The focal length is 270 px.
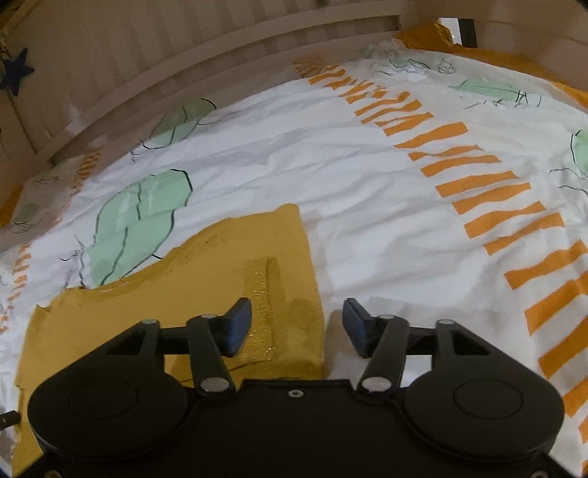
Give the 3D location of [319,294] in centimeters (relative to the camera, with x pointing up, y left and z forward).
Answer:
(-3.5, -1.5, 17.8)

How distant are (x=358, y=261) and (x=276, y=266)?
0.186 feet

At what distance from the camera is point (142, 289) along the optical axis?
0.230 meters

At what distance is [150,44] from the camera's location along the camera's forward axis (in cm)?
71.4

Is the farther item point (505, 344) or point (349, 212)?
point (349, 212)

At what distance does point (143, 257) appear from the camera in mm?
284

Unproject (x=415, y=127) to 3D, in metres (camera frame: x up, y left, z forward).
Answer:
(0.136, -0.141, 0.285)

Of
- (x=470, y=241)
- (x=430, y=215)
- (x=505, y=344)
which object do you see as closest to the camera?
(x=505, y=344)

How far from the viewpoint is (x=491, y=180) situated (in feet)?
0.655

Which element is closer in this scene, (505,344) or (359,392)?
(359,392)

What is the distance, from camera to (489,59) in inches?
17.10

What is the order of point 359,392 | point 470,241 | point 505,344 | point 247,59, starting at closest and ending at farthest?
1. point 359,392
2. point 505,344
3. point 470,241
4. point 247,59

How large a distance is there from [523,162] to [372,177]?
0.170 meters

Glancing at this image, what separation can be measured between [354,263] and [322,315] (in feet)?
0.150

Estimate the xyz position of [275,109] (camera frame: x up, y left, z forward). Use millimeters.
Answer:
(231, 38, 442)

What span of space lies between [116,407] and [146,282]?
224mm

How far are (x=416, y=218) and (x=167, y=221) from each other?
0.274m

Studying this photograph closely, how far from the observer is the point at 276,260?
0.193 meters

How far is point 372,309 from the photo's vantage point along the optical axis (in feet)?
0.519

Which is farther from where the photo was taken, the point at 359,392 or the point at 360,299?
the point at 360,299

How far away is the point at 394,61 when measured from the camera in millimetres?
519

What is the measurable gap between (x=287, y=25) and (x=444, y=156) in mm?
856

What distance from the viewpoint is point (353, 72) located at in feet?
1.731
